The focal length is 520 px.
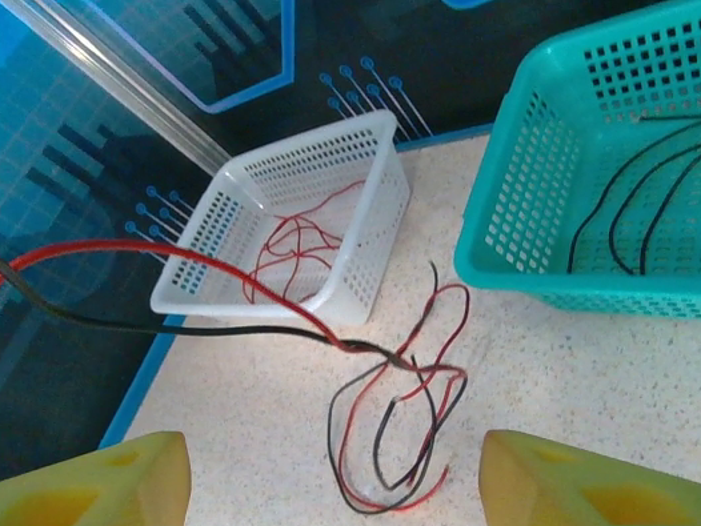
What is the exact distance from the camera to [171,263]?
2.389 feet

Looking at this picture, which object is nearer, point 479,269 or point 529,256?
point 479,269

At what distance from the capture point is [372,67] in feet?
2.125

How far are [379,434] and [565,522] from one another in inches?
17.67

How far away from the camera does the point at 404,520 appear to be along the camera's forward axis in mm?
433

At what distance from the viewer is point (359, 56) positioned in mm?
640

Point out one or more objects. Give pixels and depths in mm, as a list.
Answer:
- white basket (351, 165): 677 mm

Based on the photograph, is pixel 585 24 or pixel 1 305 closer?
pixel 585 24

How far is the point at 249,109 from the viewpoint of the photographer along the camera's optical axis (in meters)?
0.816

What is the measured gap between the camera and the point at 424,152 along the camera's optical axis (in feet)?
2.248

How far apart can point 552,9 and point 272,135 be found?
475mm

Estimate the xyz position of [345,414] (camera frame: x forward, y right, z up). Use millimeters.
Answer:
(530, -5, -154)

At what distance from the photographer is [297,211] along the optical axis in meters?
0.777

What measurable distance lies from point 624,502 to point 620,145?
0.498m

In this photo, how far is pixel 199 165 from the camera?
0.945 m

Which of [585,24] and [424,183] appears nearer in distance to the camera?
[585,24]

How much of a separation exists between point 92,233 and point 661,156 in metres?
0.762

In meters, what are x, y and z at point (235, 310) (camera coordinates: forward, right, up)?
(0.561, -0.125, -0.052)
